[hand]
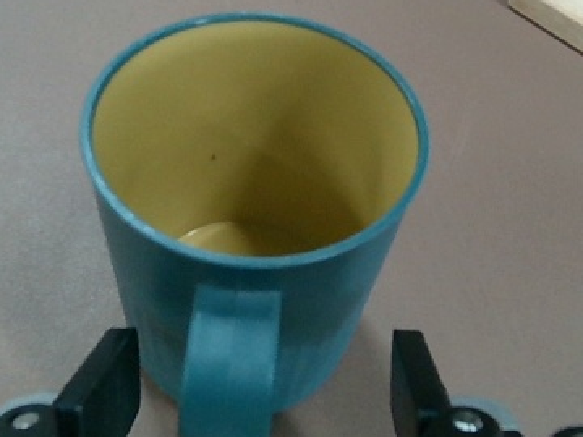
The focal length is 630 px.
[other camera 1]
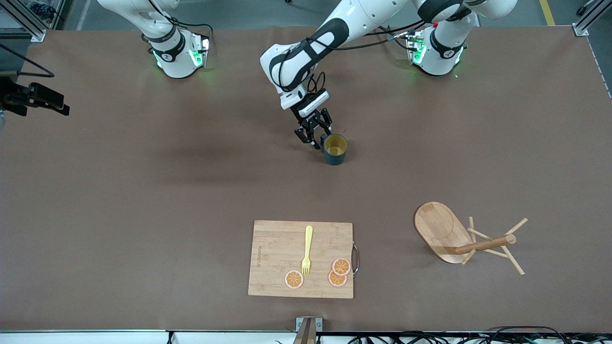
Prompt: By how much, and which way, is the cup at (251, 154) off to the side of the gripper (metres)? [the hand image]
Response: Left: 0.007 m

